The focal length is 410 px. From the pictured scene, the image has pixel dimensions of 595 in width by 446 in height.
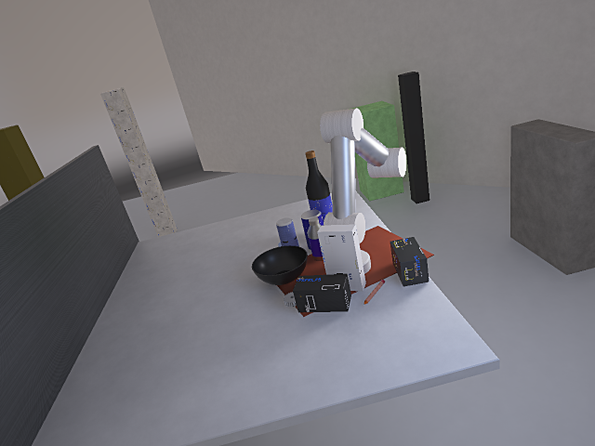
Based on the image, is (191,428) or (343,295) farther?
(343,295)

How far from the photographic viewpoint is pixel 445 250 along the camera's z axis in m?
2.75

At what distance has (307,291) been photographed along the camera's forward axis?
3.290 feet

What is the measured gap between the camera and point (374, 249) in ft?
4.09

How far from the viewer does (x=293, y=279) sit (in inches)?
44.99

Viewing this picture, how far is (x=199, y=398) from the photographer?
0.85 meters

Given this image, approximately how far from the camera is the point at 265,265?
1.24 m

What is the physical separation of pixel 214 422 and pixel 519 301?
1913 mm

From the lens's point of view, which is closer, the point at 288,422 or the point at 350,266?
the point at 288,422

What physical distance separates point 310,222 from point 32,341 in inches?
29.75

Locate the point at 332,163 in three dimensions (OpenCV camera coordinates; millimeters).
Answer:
(94, -161, 1090)

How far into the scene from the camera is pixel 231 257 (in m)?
1.41

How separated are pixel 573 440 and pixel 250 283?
129.9cm

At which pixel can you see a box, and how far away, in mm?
[342,253], 1031 mm

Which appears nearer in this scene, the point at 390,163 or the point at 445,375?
the point at 445,375

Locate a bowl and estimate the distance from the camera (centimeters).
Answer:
(280,265), 125.5 centimeters

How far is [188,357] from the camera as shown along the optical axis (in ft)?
3.21

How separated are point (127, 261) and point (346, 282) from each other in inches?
37.61

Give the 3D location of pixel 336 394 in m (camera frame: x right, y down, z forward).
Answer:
(0.075, 0.333, 0.786)
